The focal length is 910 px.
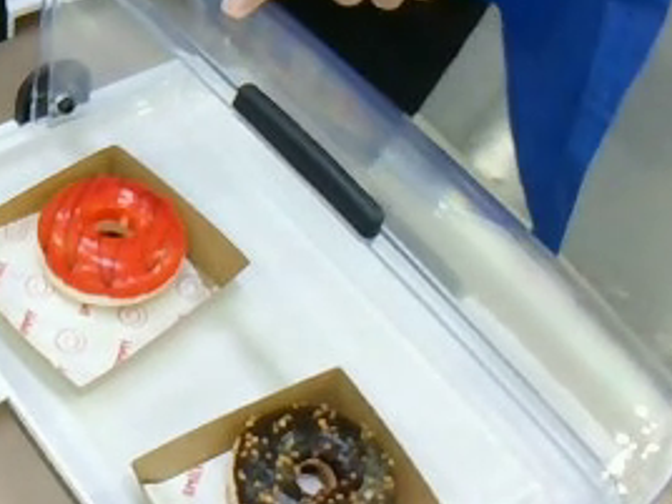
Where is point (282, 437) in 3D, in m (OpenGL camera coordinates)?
(-0.029, -0.102, -0.492)

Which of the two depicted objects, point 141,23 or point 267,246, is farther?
point 267,246

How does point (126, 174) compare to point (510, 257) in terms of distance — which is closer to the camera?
point (510, 257)

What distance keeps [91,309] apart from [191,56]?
184 millimetres

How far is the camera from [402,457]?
50.1 centimetres

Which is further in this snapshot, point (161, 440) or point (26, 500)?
point (161, 440)

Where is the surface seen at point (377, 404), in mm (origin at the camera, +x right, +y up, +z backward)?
(27, -94, -557)

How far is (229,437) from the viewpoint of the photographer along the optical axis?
19.54 inches

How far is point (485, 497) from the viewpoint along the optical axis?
0.540m

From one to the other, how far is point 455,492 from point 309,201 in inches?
8.96

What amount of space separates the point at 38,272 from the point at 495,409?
30.5cm

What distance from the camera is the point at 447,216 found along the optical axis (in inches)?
16.27

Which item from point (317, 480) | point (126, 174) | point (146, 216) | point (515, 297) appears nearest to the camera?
point (515, 297)

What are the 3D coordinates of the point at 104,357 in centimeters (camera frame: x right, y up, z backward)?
(-13.7, -6.2, -52.1)

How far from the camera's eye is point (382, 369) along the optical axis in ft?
1.886

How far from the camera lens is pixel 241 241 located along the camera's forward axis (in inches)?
23.84

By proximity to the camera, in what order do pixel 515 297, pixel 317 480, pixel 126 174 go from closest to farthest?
pixel 515 297 < pixel 317 480 < pixel 126 174

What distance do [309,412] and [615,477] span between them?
0.191m

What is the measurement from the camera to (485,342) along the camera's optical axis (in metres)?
0.386

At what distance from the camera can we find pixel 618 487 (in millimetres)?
373

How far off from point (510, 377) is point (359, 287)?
23.5 cm

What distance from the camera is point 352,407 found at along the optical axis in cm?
52.2

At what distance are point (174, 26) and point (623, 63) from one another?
0.427m
